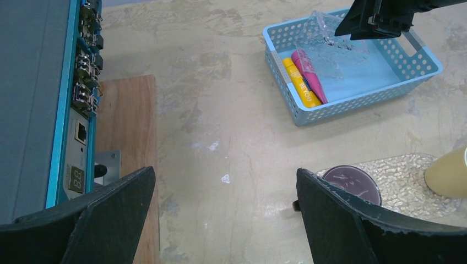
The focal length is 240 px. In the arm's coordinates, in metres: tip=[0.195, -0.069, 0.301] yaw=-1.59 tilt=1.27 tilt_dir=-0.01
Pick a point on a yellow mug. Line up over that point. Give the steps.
Yellow mug: pixel (446, 172)
Where the gripper would land: (236, 217)
Offset right in the image ≈ 0.340 m
Offset up in the image ≈ 0.063 m
Image right, in the arm's axes = (cos(yaw), sin(yaw)) = (cos(-1.59), sin(-1.59)) = (-0.019, -1.000)
Image up, in the arm's axes = (-sin(yaw), cos(yaw)) = (1.000, -0.019)
Move = offset right × image right + offset up × image up = 0.340 × (-0.019, -1.000) + 0.063 × (1.000, -0.019) = (0.057, -0.341) m
Goal = tip + move = (0.195, -0.069) + (0.057, -0.341) = (0.252, -0.410) m
Length of the move = √(0.057² + (-0.341)²) = 0.346 m
Already lined up (within 0.02 m)? 0.346 ≥ 0.02, so no
